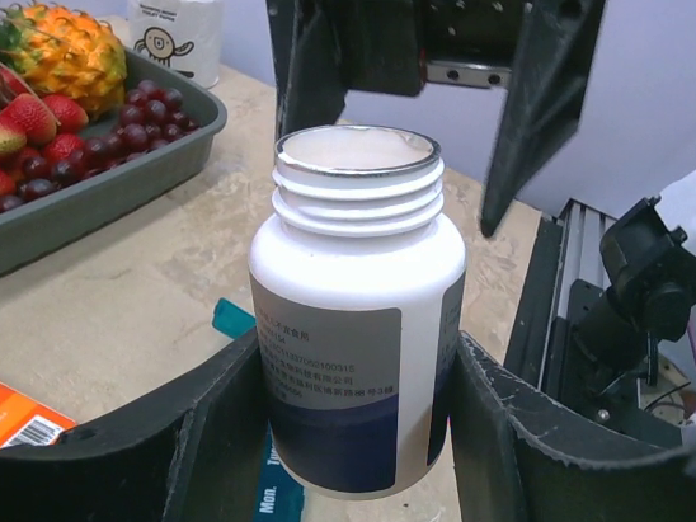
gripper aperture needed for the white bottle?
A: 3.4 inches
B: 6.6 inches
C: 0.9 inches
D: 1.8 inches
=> D
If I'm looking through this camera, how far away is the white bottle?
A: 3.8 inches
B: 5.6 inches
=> A
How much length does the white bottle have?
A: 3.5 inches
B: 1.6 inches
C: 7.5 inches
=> A
